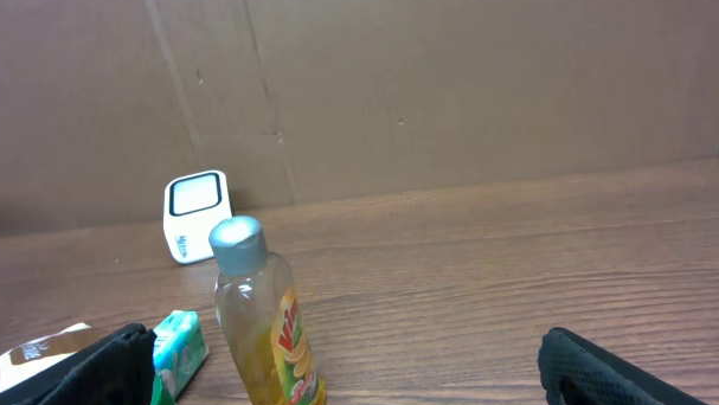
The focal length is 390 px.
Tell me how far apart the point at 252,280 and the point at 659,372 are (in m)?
0.296

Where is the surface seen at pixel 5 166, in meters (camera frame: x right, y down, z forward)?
(-0.635, -0.065, 0.679)

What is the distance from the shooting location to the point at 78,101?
24.22 inches

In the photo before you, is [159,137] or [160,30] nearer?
[160,30]

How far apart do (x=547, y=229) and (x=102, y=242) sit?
68.6 cm

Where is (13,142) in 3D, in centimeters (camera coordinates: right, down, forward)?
(-60.1, -10.4, 65.7)

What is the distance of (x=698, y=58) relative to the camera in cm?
52.8

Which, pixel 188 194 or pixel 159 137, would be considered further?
pixel 159 137

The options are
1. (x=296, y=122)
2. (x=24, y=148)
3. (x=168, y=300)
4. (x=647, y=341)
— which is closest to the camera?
(x=647, y=341)

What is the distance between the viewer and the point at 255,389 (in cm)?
25.5

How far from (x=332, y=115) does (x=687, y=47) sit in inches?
19.70

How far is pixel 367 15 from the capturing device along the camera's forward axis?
20.94 inches

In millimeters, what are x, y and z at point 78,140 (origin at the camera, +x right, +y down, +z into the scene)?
(-478, -106, 646)

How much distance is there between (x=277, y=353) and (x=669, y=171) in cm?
61.9

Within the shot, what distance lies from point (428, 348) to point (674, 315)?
0.687ft

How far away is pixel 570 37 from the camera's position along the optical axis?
526mm

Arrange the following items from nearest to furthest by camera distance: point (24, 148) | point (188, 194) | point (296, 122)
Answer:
point (188, 194)
point (296, 122)
point (24, 148)

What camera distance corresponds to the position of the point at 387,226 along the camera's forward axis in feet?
1.764

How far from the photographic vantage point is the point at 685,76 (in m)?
0.538

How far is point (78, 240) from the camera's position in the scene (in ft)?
2.164

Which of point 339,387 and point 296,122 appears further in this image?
point 296,122

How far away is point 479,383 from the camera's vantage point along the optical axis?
0.959 ft

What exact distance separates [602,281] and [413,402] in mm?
226
